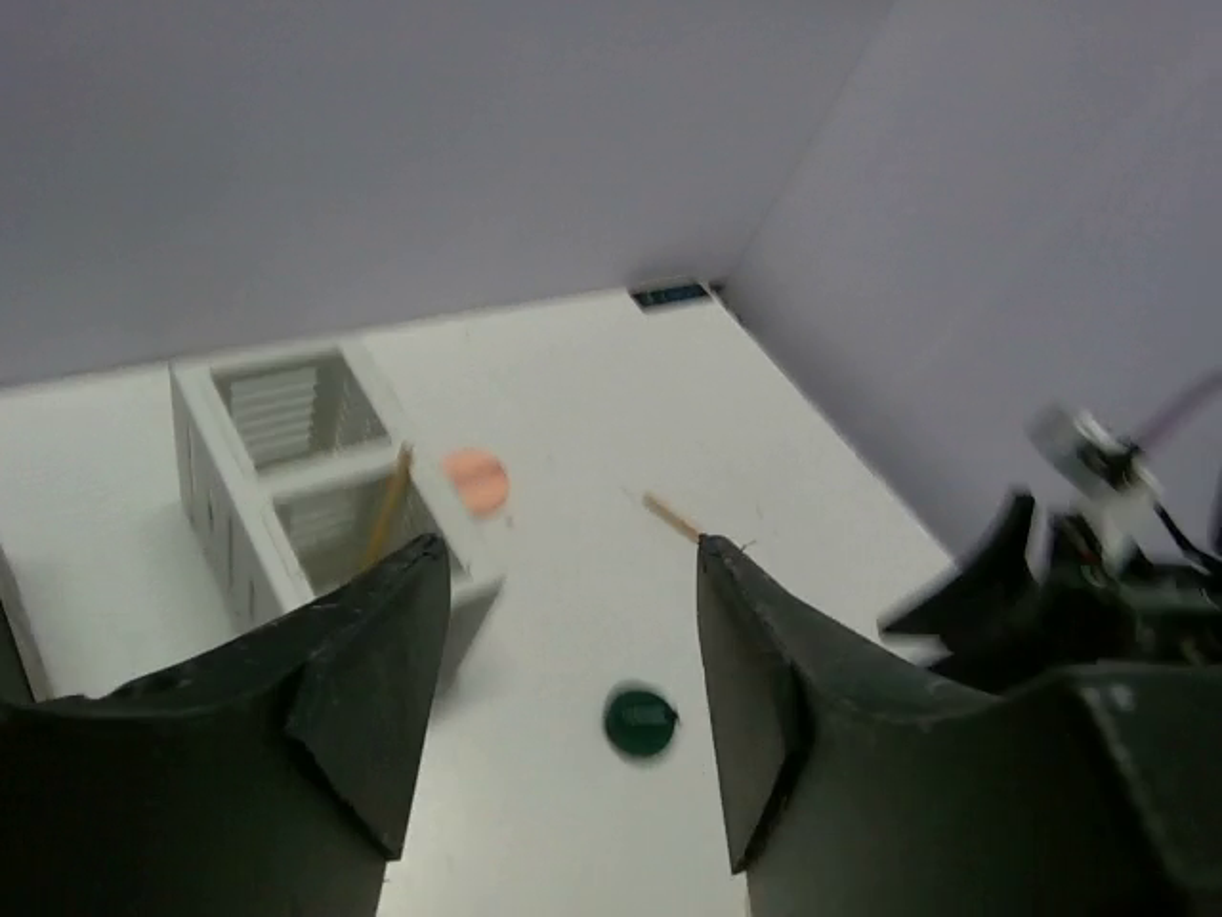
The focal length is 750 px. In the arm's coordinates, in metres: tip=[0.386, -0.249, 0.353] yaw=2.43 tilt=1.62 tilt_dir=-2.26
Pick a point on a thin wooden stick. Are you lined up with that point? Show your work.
Thin wooden stick: pixel (388, 507)
Where the gripper would land if it went straight down: (362, 914)
Offset right in the picture ≈ -0.036 m (measured parallel to the ground, though from here the point appears right of the landing spot)
Offset up in the picture ≈ 0.171 m
Picture right, in the arm's axes = (cos(yaw), sin(yaw)) = (cos(2.43), sin(2.43)) = (-0.757, 0.653)
Picture up, in the arm's axes = (-sin(yaw), cos(yaw)) = (-0.653, -0.757)
Move = offset right × picture right + offset up × picture up = -0.036 × (-0.757, 0.653) + 0.171 × (-0.653, -0.757) = (-0.084, -0.153) m
Target = tip + move = (0.386, -0.249) + (-0.084, -0.153) = (0.302, -0.402) m
Length of the move = √((-0.084)² + (-0.153)²) = 0.175 m
Lined up (within 0.02 m)? 0.175 ≥ 0.02, so no
